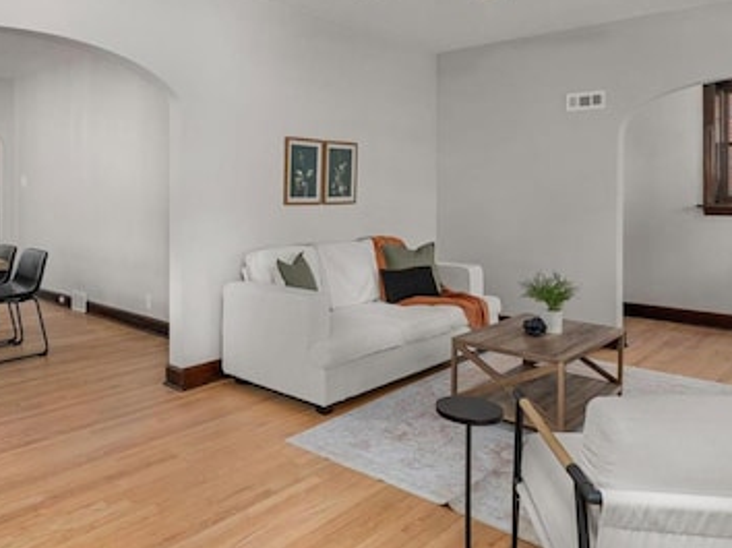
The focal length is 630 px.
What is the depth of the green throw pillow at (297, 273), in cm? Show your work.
Edges: (298, 252), (311, 290)
Real span ≈ 29.4 cm
Span in pixels = √((311 − 298)² + (290 − 252)²) = 40 px
Distance = focal length × real span ÷ span in pixels = 630 × 29.4 ÷ 40 = 463.1 cm
